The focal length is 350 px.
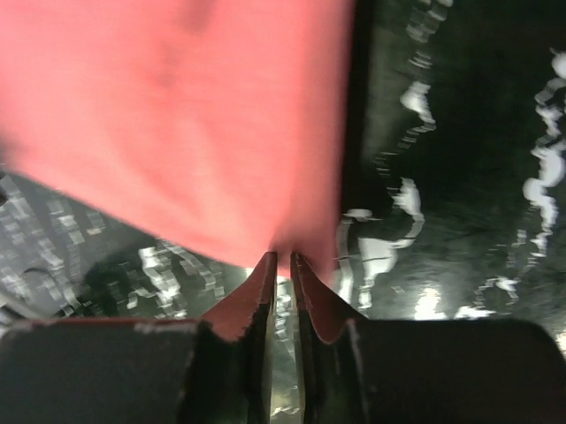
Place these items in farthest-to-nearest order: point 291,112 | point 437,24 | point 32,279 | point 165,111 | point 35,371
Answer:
point 32,279 → point 165,111 → point 291,112 → point 437,24 → point 35,371

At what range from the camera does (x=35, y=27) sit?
0.507ft

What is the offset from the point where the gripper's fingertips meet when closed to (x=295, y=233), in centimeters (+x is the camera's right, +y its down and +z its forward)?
(0.6, -1.2, 0.1)

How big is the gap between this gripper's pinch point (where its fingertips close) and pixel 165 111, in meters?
0.08

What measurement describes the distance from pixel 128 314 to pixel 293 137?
0.837 ft

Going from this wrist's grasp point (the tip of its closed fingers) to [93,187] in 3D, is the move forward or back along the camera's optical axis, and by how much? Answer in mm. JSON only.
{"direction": "forward", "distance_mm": 57}

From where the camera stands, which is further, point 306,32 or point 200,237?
point 200,237

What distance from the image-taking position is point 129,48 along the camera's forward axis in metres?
0.14

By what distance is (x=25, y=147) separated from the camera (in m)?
0.21

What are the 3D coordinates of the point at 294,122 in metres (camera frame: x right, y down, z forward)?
(0.003, -0.034, 0.126)

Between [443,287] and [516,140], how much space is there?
2.42 inches

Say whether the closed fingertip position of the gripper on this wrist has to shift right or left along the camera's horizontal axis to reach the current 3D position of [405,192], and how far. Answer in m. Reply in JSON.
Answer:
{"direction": "right", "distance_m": 0.043}

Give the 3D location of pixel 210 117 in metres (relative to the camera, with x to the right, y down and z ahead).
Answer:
(-0.031, -0.041, 0.142)

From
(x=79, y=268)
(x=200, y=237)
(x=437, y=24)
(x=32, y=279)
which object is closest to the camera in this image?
(x=437, y=24)

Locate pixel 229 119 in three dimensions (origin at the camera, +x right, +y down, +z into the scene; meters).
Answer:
(-0.023, -0.039, 0.139)

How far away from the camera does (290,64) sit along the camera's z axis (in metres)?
0.12

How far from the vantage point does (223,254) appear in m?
0.18

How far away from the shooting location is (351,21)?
0.10 meters

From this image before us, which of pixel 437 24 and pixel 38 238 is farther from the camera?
pixel 38 238

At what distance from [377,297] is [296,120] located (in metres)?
0.08

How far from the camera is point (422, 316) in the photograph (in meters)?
0.15

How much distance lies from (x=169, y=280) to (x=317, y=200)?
0.469 ft

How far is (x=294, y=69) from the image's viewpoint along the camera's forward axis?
115 mm

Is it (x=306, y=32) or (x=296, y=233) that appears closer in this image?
(x=306, y=32)

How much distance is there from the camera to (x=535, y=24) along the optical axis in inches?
3.25

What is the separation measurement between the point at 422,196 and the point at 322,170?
3.7 centimetres

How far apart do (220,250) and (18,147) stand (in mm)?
156
